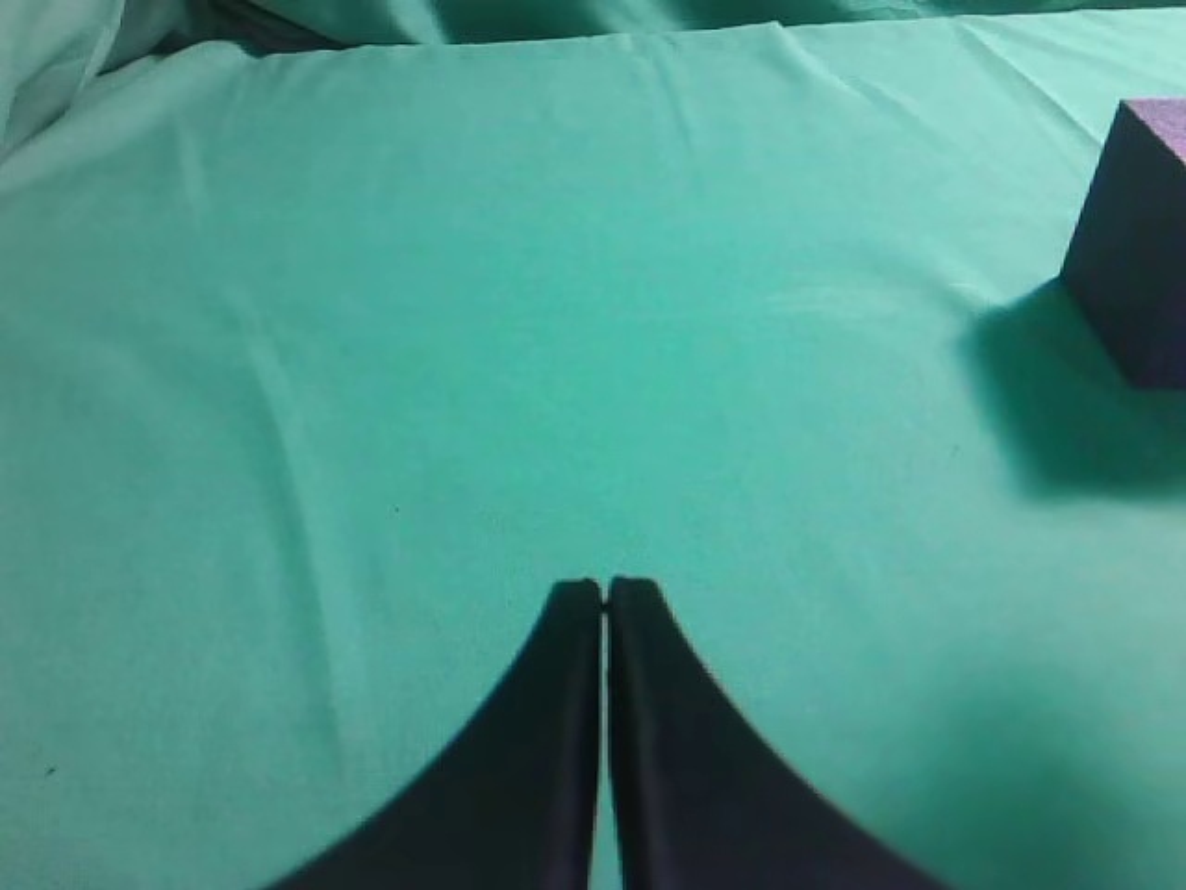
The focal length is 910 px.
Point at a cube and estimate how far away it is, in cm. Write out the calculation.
Location: (1135, 243)
Opposite edges: (1122, 101), (1122, 375)
Size in the image = 375 - 101 = 274 px
True size ≈ 10.3 cm
Distance = focal length × true size / size in the image = 910 × 10.3 / 274 = 34.2 cm
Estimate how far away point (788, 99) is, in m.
0.536
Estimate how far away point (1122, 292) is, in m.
0.342
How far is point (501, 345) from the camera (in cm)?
37.7
